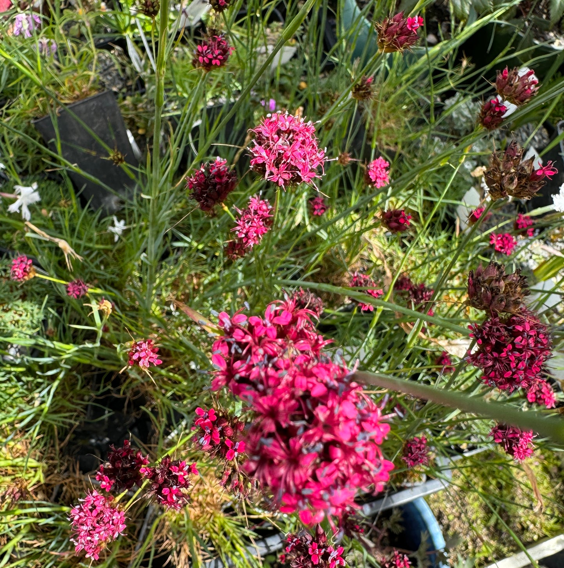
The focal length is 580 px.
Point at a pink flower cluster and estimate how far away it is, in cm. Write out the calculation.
Position in the image: (300, 413)
Opposite edges: (239, 312), (350, 508)
Apparent size = sqrt((350 - 239)^2 + (508 - 312)^2) = 225 px
Physical size: about 8.3 cm
Distance from the camera = focal length * physical size / apparent size = 580 * 8.3 / 225 = 21.4 cm
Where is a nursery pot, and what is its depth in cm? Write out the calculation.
Position in the image: (90, 148)
Opposite edges: (75, 103), (116, 209)
Apparent size = sqrt((116 - 75)^2 + (209 - 103)^2) = 114 px
Physical size: about 8.7 cm
Distance from the camera = focal length * physical size / apparent size = 580 * 8.7 / 114 = 44.3 cm
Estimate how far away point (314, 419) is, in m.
0.210
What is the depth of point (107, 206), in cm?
46.1
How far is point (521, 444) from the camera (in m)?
0.327
